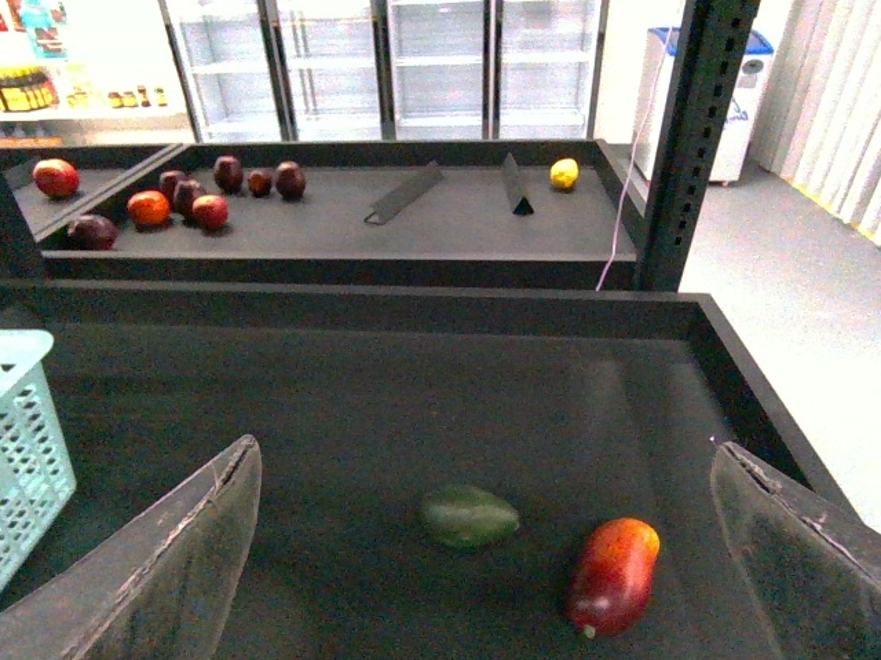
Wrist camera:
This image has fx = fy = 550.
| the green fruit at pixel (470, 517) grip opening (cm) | 5.8 |
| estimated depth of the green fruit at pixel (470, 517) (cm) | 51.6 |
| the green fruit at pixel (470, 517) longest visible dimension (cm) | 9.4 |
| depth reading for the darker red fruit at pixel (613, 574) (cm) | 45.9 |
